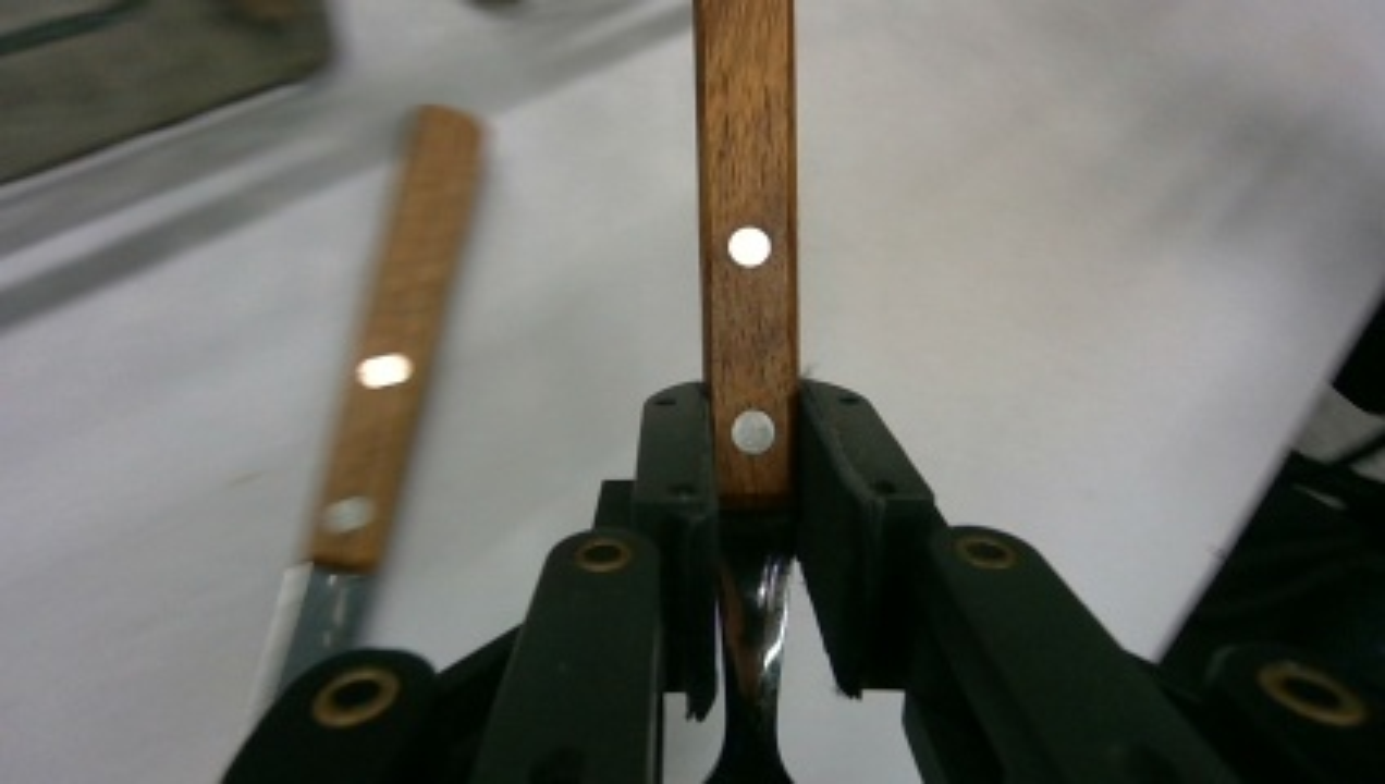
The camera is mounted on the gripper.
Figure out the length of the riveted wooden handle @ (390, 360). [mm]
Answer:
I make the riveted wooden handle @ (390, 360) about 96 millimetres.
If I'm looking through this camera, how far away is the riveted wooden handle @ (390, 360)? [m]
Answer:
The camera is 0.137 metres from the riveted wooden handle @ (390, 360).
